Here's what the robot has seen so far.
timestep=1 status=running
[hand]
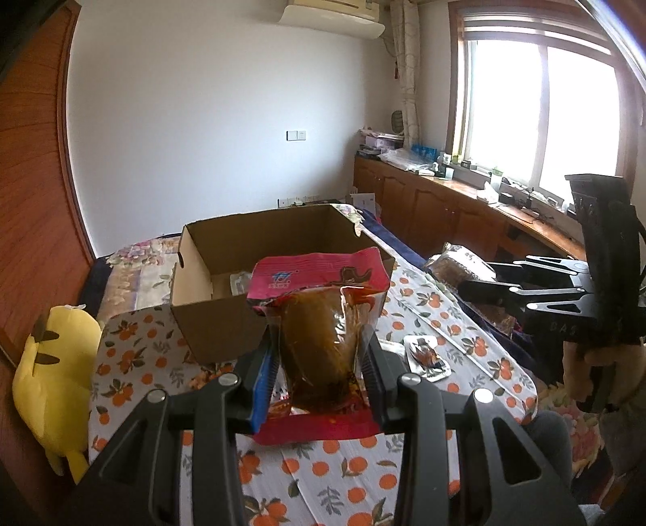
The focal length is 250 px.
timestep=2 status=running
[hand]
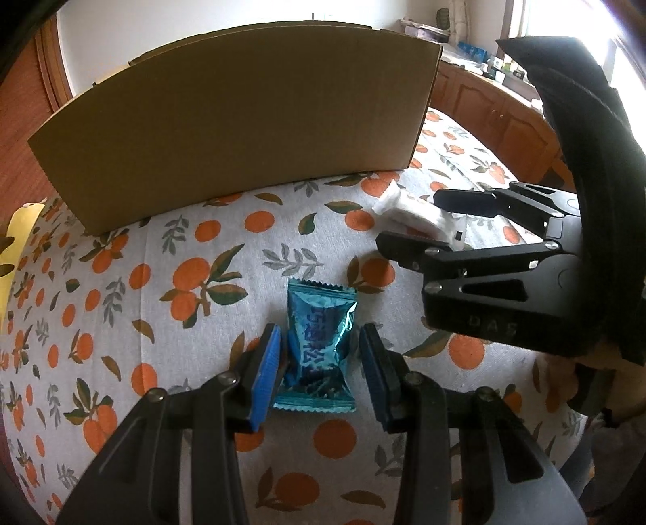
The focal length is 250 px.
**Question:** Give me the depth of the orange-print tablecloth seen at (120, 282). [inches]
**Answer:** around 5 inches

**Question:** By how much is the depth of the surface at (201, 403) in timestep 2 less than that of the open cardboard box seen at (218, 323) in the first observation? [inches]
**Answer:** 8 inches

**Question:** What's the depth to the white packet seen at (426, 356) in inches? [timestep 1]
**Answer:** around 13 inches

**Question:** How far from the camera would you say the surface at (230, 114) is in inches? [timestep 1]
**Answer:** around 60 inches

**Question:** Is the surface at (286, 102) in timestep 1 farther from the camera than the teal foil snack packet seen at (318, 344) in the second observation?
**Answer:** yes

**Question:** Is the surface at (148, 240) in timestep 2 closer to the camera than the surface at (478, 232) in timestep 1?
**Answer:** yes

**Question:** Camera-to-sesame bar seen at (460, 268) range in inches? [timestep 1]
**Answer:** around 7 inches

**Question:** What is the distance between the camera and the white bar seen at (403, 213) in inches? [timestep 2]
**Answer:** around 6 inches

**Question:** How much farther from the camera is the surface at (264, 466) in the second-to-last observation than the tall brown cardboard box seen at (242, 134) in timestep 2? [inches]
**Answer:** 3 inches

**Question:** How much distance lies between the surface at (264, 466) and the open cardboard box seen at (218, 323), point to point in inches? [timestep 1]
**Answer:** around 7 inches

